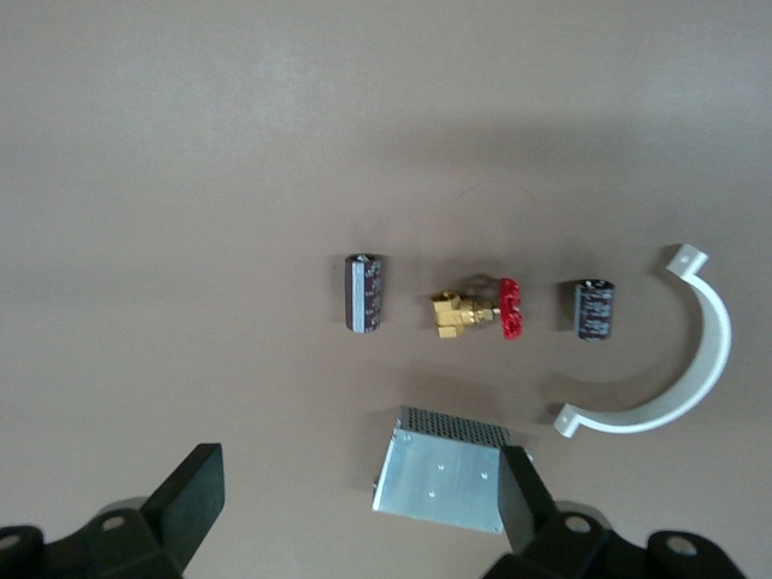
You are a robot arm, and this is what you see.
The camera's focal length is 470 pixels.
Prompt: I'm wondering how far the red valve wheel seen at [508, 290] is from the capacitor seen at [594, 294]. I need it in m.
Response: roughly 0.074 metres

